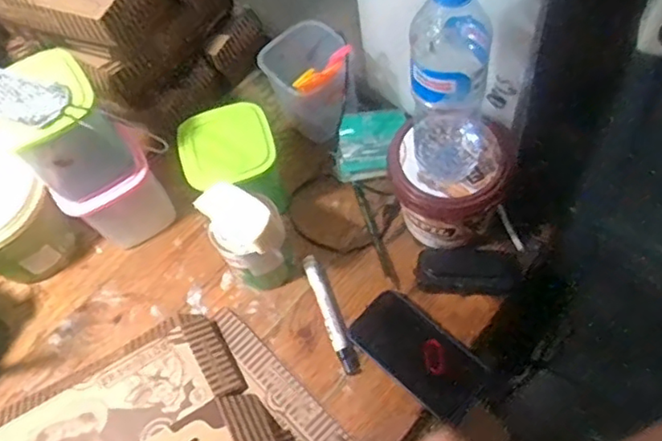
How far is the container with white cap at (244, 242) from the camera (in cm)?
66.0
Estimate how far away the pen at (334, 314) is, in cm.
68.1
